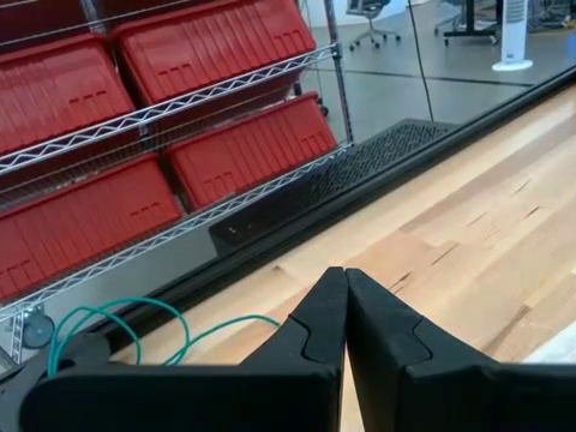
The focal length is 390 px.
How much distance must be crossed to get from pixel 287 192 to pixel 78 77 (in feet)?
2.024

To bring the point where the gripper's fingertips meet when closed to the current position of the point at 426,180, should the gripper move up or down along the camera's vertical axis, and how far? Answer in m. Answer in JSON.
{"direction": "up", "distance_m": 0.058}

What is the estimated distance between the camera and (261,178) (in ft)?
4.159

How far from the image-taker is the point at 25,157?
922 mm

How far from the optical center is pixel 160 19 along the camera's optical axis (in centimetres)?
103.8

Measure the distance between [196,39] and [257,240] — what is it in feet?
2.942

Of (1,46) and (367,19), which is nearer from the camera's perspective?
(1,46)

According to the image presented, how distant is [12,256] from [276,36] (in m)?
0.938

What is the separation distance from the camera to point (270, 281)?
1.076ft

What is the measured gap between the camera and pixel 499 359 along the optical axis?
0.214 m

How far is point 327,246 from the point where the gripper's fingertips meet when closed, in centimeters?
24.1

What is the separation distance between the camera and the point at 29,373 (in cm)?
25.4

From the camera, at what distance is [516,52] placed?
308.3 cm

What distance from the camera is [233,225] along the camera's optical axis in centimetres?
73.0

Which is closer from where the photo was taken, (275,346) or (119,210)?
(275,346)

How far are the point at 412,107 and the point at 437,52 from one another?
5.700ft

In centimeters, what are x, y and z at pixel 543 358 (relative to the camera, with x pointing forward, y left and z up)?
(20.7, -14.3, -8.0)

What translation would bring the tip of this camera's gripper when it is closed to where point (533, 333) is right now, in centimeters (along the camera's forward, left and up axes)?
(11.3, -13.0, -5.0)

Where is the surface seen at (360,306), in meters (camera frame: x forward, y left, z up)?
(0.081, -0.015, -0.019)

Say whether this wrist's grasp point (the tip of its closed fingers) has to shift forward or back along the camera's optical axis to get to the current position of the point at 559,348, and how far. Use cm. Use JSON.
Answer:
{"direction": "forward", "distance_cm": 10.0}

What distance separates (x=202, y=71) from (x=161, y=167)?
0.337 metres

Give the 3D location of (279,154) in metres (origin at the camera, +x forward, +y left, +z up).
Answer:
(1.298, 0.028, 0.205)

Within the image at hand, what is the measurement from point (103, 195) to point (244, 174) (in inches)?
15.98

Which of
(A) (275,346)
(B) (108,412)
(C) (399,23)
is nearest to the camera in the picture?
(B) (108,412)

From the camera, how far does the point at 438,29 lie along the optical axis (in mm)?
4786

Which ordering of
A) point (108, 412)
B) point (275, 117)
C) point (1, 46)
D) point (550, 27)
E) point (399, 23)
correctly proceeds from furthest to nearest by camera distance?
point (399, 23)
point (550, 27)
point (275, 117)
point (1, 46)
point (108, 412)

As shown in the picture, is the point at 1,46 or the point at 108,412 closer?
the point at 108,412
